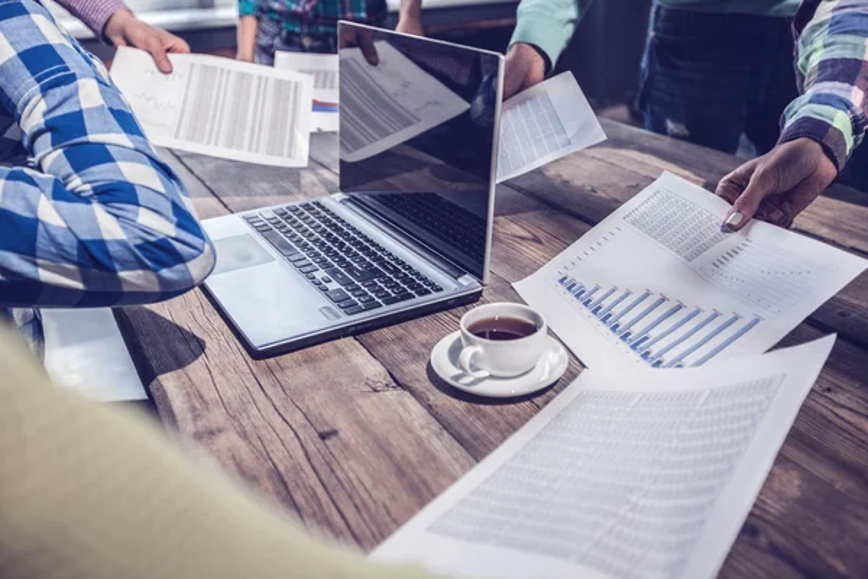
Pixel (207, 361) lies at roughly 100.5 centimeters from the camera.
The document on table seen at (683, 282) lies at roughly 104.9 centimeters from the camera.
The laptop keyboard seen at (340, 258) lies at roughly 114.3 centimeters from the camera.
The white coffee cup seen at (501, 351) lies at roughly 93.1 centimeters from the camera.
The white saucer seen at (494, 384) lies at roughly 94.3 centimeters from the camera.
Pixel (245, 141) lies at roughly 140.3 centimeters from the camera.
